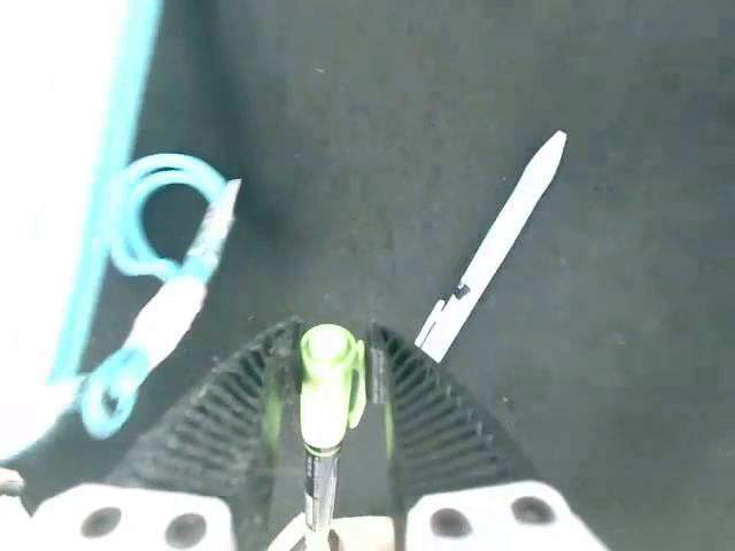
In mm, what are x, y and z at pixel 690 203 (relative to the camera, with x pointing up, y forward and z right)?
(30, 230, 146)

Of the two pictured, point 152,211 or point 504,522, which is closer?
point 504,522

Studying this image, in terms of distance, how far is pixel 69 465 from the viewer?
291 mm

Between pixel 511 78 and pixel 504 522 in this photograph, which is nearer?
pixel 504 522

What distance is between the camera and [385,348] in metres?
0.12

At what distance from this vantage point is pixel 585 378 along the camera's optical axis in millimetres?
258

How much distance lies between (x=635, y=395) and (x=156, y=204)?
0.25 meters

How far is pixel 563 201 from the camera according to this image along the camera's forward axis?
233 mm

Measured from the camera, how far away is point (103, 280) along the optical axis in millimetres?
255

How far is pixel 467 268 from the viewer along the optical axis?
0.801 feet

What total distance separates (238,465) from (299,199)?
6.60 inches

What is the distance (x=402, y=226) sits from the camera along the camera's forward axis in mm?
240

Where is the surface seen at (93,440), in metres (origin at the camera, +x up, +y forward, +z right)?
(-0.092, 0.285, -0.145)

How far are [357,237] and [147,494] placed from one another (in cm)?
17.5

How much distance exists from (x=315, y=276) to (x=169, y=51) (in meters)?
0.12

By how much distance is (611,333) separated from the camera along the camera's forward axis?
25.1 cm

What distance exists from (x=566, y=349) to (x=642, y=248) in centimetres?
5.8

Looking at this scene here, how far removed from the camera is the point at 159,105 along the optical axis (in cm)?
22.8

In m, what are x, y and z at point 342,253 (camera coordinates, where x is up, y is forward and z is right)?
(0.009, 0.246, -0.008)

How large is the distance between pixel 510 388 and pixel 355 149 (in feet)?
0.46

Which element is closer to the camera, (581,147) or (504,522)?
(504,522)
